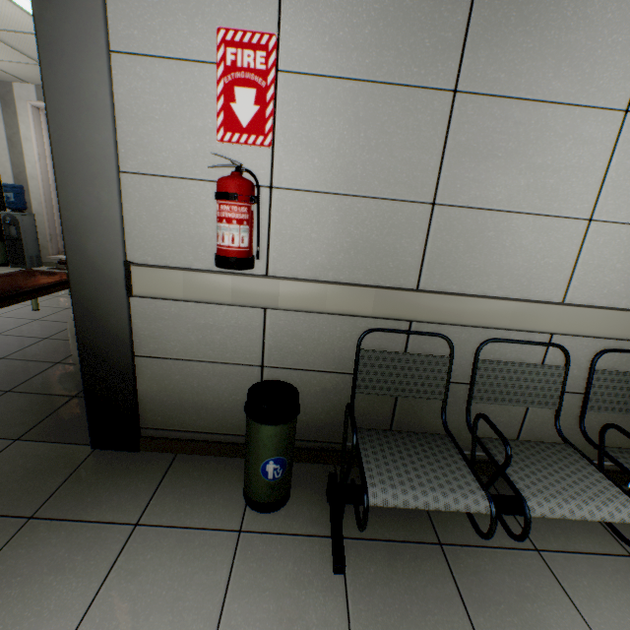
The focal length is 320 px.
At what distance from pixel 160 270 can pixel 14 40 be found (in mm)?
5098

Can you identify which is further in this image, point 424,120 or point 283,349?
point 283,349

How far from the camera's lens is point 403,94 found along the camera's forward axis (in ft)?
4.72

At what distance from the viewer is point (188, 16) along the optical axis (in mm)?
1349

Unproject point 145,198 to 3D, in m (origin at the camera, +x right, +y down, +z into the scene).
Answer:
(-0.84, -0.58, 1.56)

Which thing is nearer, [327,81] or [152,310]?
[327,81]

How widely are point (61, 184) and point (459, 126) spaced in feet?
6.27

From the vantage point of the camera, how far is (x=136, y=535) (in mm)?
1477

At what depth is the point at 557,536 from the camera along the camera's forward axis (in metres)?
1.68

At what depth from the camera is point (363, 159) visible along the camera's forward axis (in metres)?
1.52

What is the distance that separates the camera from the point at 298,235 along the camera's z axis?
1621mm

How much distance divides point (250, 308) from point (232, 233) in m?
0.45

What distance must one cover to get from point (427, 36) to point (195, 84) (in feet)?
3.44

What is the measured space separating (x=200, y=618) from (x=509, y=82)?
259cm

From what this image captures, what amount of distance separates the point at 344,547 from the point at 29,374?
290 centimetres

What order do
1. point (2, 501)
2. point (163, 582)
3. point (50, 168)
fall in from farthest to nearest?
1. point (50, 168)
2. point (2, 501)
3. point (163, 582)

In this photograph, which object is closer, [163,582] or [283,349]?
[163,582]

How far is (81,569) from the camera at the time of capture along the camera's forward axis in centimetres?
132

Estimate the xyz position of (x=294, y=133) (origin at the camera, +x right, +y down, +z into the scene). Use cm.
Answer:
(-9, -85, 148)

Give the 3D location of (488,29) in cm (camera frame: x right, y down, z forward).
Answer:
(76, -124, 137)

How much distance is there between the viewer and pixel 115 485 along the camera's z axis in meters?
1.72

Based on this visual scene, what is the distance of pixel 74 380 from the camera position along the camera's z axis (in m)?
2.66

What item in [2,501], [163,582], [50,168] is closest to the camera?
[163,582]
